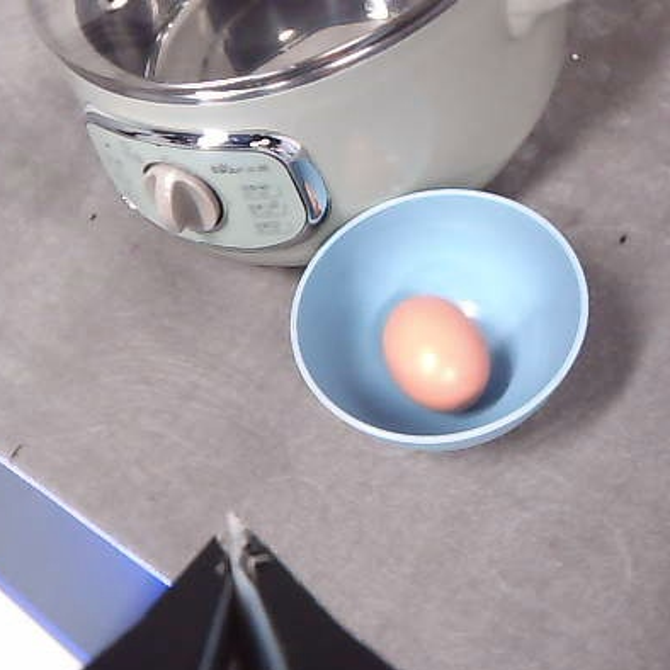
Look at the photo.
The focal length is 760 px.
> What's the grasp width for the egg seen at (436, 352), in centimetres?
4.5 centimetres
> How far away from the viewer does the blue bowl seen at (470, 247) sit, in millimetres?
351 millimetres
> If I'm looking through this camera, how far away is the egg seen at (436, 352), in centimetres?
33.0 centimetres
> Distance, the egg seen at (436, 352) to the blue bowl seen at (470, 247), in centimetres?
5.8 centimetres
